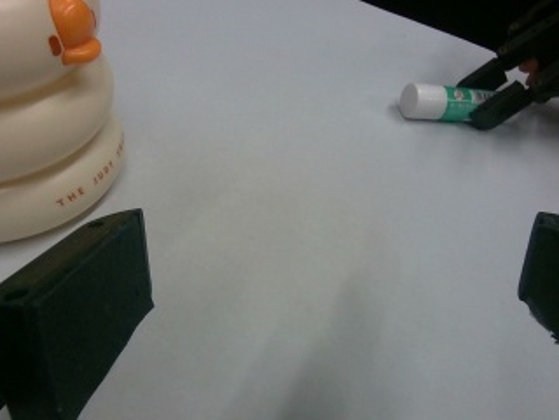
Prompt: Distance of the surface at (236, 153) relative to the surface at (301, 387)?
Response: Roughly 0.14 m

Prompt: Estimate depth: the surface at (236, 153).
Response: Roughly 0.23 m

Prompt: Which one is deeper in the image, the surface at (322, 100) or the surface at (201, 216)?
Response: The surface at (322, 100)

Prompt: Is the surface at (48, 289) nearer to the point the photo was taken from than the surface at (4, 88)? Reply YES or NO.
Response: YES

